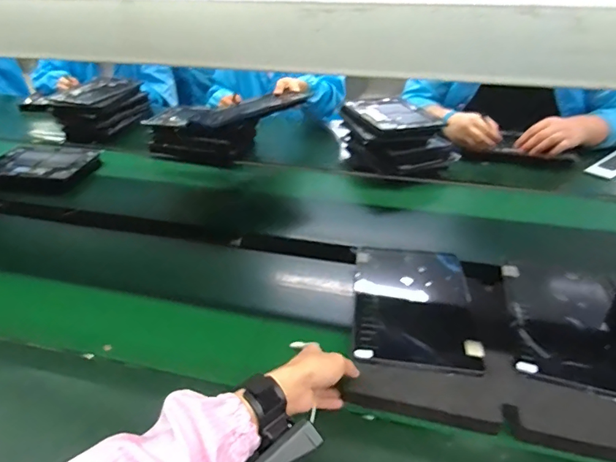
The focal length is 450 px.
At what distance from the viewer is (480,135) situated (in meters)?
1.10

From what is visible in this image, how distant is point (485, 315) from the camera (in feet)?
2.12

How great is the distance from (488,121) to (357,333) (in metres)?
0.73

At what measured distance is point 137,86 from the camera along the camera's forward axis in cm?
133.5

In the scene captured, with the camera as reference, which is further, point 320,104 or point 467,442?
point 320,104

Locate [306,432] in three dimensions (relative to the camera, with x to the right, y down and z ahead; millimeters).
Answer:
(-2, 193, 428)

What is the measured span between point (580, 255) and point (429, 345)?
0.39 m

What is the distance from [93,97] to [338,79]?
2.341ft

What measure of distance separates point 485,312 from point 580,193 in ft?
1.84

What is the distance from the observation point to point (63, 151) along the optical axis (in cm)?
114.1

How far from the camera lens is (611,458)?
19.87 inches

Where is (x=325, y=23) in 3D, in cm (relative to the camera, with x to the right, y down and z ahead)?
(1.2, -14.5, 31.3)

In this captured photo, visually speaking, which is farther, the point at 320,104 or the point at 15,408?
the point at 320,104

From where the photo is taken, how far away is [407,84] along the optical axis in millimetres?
1367

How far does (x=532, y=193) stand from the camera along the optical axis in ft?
3.45

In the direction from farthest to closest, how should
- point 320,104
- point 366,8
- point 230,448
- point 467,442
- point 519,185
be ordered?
point 320,104 > point 519,185 > point 467,442 > point 230,448 > point 366,8

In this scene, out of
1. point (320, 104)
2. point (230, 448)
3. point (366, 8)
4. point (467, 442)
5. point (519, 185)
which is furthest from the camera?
point (320, 104)

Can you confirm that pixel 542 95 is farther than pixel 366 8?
Yes

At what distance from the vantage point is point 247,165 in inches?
43.92

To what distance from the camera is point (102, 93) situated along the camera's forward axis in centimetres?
128.8

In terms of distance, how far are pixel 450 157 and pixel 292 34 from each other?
811 mm

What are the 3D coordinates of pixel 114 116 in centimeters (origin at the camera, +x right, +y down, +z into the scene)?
(-55.3, -32.6, 124.2)

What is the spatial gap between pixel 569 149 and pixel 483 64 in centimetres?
91.1
